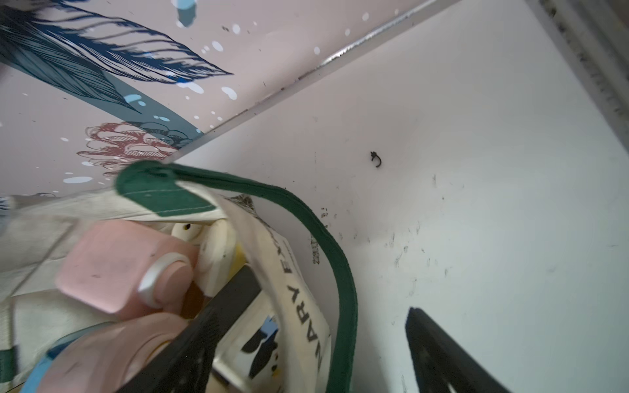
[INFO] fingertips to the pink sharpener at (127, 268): 0.133 meters.
